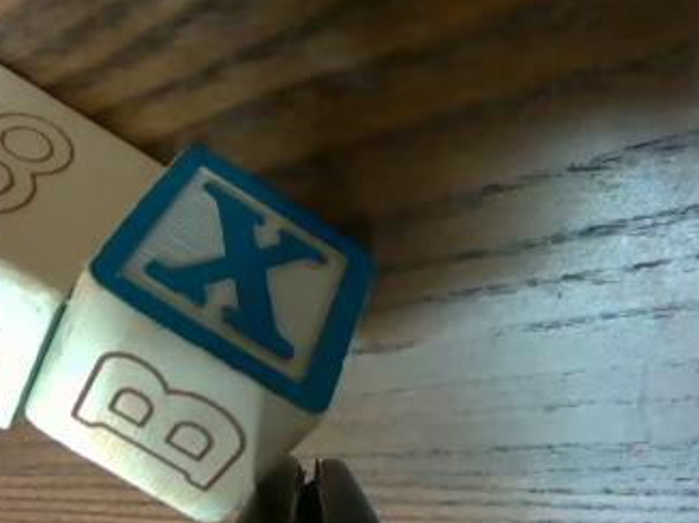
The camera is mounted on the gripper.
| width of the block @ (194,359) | 3.0 centimetres |
